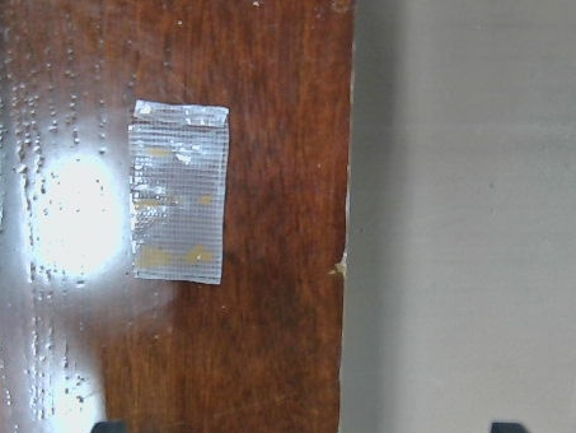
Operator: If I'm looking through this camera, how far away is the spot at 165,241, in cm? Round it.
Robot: about 20 cm
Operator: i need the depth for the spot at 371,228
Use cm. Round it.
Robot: about 41 cm
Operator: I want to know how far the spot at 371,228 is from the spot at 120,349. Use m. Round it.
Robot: about 0.24 m
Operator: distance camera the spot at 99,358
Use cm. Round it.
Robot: about 21 cm
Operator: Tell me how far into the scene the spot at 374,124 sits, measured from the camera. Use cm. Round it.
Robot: about 40 cm
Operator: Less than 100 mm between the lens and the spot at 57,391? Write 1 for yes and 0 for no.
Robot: 0
